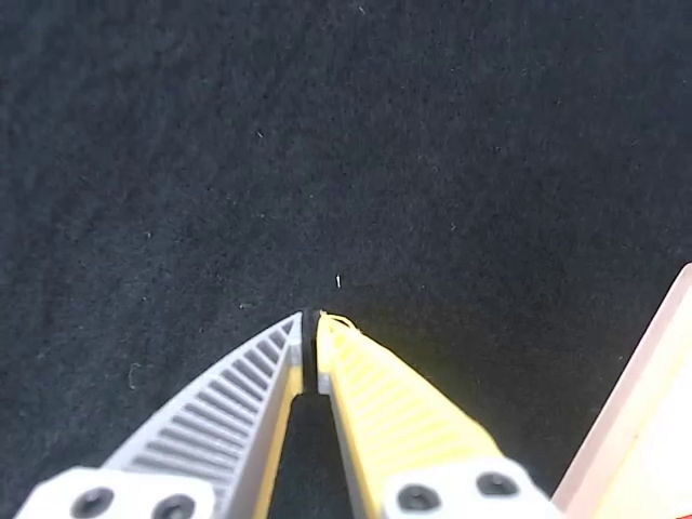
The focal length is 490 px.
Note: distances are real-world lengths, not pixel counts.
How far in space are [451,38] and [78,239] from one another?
14.9cm

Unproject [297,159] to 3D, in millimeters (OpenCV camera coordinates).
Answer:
(-13, -32, 170)

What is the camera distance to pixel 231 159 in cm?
16.6

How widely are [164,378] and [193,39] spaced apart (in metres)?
0.11

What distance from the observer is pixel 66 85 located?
16.0 cm

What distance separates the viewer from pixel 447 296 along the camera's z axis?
173 mm

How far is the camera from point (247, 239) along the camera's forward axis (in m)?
0.16

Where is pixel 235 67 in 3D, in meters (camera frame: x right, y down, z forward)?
(-0.034, -0.064, 0.170)

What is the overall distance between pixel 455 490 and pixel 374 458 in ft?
0.06

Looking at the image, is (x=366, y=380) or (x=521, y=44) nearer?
(x=366, y=380)

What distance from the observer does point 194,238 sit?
16.1 cm

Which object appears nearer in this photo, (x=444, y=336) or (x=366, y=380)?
(x=366, y=380)

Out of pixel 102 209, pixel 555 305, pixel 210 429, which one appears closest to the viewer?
pixel 210 429

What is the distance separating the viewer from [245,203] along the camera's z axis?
0.542 ft

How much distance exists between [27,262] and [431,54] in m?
0.15

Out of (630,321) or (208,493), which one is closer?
(208,493)

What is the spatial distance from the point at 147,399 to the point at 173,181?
0.07 m

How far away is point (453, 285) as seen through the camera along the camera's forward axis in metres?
0.17

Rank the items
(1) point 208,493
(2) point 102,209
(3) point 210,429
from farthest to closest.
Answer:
(2) point 102,209
(3) point 210,429
(1) point 208,493

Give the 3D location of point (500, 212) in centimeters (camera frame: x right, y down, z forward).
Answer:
(6.0, -1.5, 18.0)

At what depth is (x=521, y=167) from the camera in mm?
183

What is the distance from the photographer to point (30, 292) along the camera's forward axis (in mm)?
152

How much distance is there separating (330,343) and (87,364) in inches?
3.10
